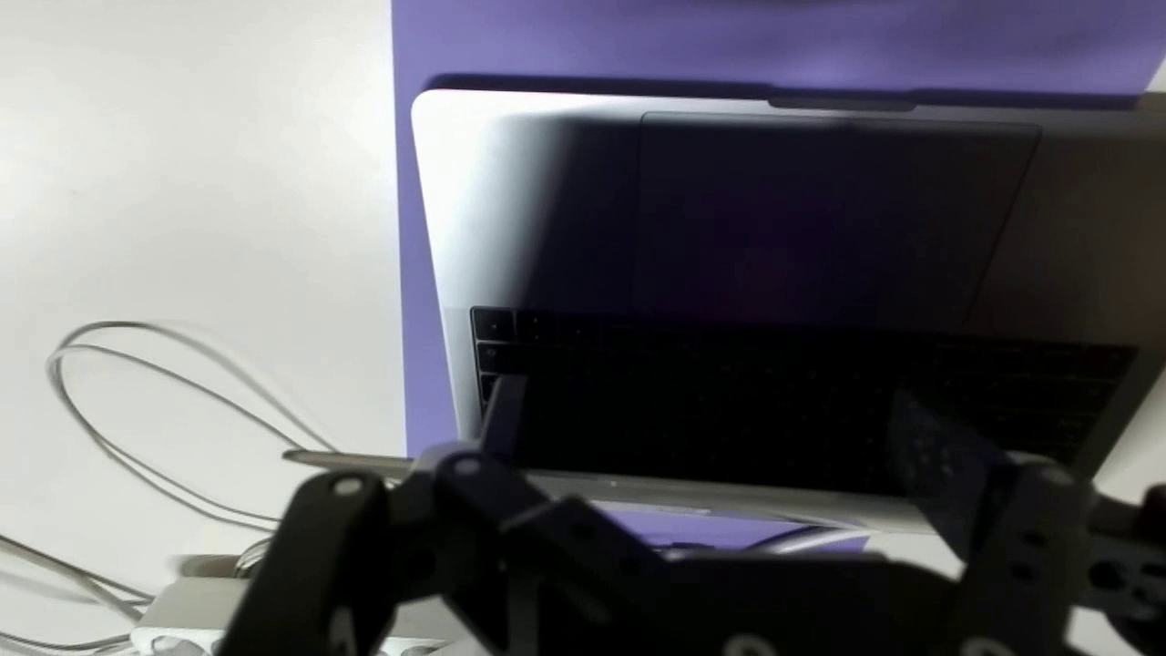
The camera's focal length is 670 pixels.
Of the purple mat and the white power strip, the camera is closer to the purple mat.
